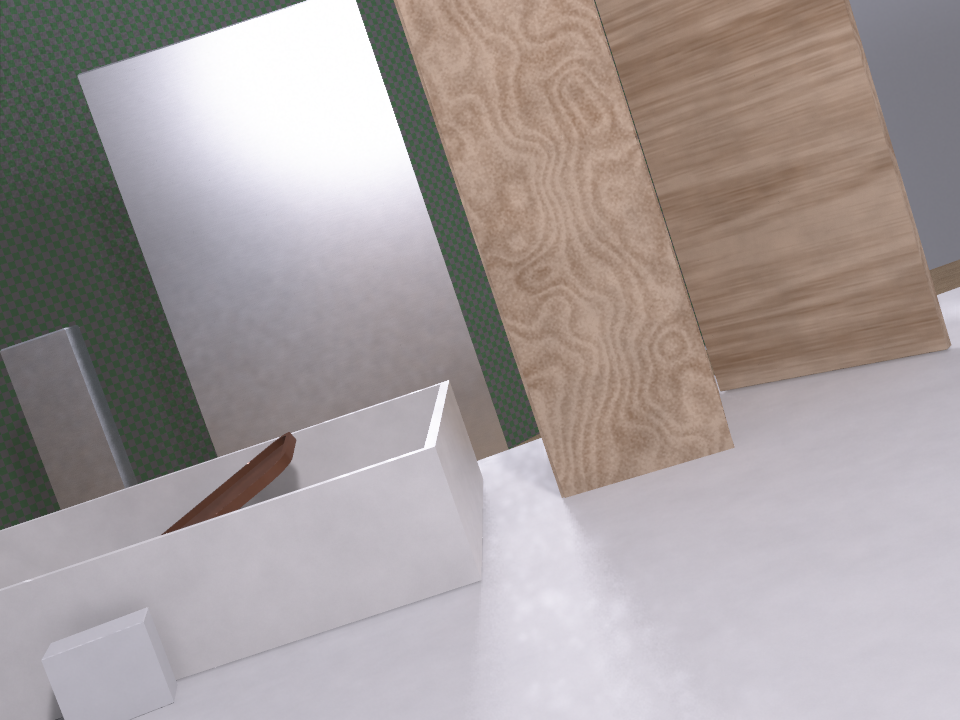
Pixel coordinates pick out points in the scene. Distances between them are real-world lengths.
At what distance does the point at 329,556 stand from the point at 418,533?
7.7 centimetres

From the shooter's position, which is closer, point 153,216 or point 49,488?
point 153,216

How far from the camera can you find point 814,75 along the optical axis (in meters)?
1.348

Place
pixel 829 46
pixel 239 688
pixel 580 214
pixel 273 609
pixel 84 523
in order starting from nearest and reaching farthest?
pixel 239 688 → pixel 273 609 → pixel 580 214 → pixel 829 46 → pixel 84 523

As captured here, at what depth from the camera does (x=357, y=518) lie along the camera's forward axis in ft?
3.583

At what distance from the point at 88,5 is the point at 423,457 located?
3.761m

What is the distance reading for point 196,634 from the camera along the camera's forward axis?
1105mm

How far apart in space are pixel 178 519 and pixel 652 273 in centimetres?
62.5

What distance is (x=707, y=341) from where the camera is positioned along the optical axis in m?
1.516

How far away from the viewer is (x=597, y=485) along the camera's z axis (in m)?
1.279

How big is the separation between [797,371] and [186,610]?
72.5 centimetres

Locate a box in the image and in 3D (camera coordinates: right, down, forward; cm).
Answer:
(111, 670), at (-29.3, 24.7, 104.2)

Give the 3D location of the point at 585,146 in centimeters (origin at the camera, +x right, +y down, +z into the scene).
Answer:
(9.9, -20.0, 122.7)

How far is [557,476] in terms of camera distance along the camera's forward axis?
1.286 metres

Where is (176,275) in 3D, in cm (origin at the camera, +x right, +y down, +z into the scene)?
(-73.5, -20.5, 317.5)

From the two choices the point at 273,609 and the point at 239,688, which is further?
the point at 273,609

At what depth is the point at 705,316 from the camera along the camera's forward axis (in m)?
1.508

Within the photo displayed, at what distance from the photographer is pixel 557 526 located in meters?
1.190
